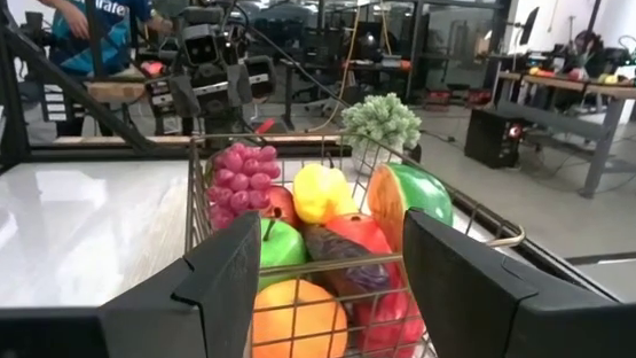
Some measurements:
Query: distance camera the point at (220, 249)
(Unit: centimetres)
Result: 8
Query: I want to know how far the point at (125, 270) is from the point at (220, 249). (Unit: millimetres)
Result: 362
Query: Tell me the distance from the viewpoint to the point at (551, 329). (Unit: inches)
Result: 2
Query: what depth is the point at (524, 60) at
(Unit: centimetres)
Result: 354
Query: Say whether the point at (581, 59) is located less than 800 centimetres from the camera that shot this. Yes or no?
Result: Yes
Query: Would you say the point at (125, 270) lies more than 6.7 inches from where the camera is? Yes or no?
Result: Yes
